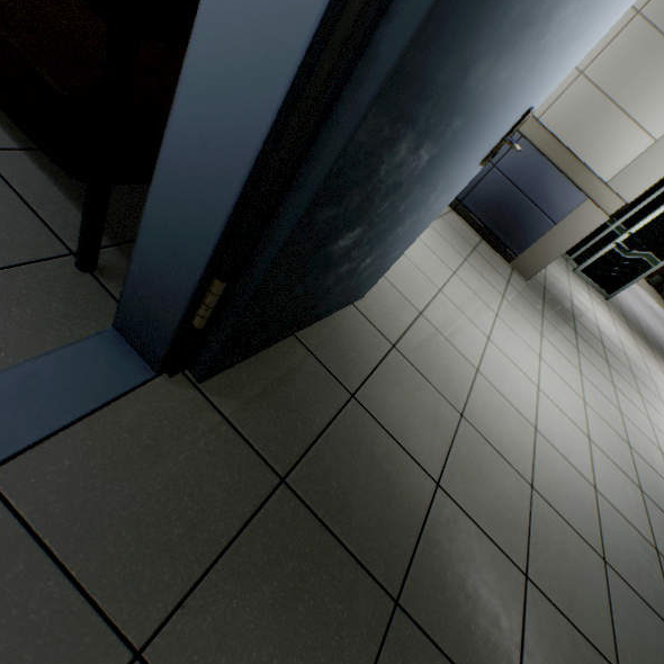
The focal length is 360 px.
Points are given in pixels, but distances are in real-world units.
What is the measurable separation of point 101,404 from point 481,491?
152 centimetres

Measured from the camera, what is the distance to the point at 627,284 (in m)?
6.54

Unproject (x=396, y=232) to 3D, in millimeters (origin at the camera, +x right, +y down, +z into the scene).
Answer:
(237, -362, 1323)

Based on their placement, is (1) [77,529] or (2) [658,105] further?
(2) [658,105]

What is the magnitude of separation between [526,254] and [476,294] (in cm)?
159

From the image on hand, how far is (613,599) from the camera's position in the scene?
1.65 metres

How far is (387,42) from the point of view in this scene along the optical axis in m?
0.53

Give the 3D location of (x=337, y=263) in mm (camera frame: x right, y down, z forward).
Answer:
(16, -209, 1116)

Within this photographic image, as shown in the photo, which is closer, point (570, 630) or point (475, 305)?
point (570, 630)

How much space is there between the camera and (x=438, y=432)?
167 centimetres

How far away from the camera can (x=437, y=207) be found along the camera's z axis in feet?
4.80

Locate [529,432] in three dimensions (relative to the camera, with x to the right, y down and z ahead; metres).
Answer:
(1.18, 0.61, 2.15)

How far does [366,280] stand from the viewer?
165 cm

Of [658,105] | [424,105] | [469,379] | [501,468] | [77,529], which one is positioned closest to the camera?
[424,105]

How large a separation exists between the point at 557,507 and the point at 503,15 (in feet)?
6.84

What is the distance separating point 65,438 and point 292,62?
0.94m

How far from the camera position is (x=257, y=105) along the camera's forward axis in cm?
58

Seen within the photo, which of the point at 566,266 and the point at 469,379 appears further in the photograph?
the point at 566,266

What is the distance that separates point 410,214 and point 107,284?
1.04 metres

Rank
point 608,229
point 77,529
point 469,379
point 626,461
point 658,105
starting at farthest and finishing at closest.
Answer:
1. point 608,229
2. point 658,105
3. point 626,461
4. point 469,379
5. point 77,529

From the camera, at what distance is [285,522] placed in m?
1.04

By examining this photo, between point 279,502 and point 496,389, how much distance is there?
5.51 feet

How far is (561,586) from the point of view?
1.51m
